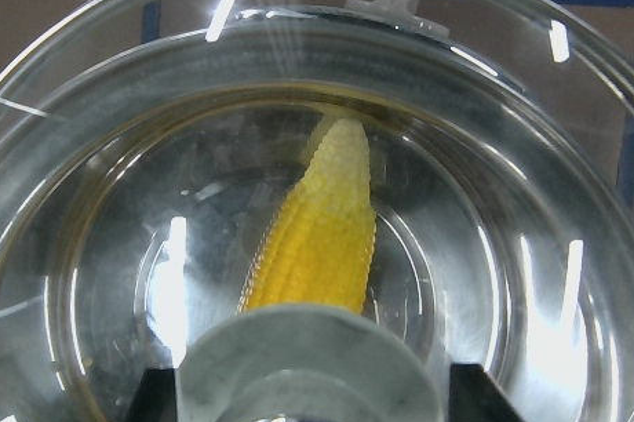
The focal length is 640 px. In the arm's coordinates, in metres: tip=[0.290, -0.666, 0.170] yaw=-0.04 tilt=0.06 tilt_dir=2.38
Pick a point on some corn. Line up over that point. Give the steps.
Corn: at (316, 233)
Spot straight below the gripper: (312, 397)
Gap right in the picture ≈ 0.004 m
Gap up in the picture ≈ 0.028 m
Picture right, in the arm's axes = (cos(yaw), sin(yaw)) = (cos(-0.04), sin(-0.04)) = (0.999, -0.040)
Picture up, in the arm's axes = (-sin(yaw), cos(yaw)) = (0.040, 0.999)
Move = gap right × picture right + gap up × picture up = 0.004 × (0.999, -0.040) + 0.028 × (0.040, 0.999) = (0.005, 0.028) m
Target = tip + move = (0.290, -0.666) + (0.005, 0.028) = (0.295, -0.638) m
Distance to move = √(0.005² + 0.028²) = 0.028 m
Lined up before moving (within 0.02 m)? 0.028 ≥ 0.02, so no
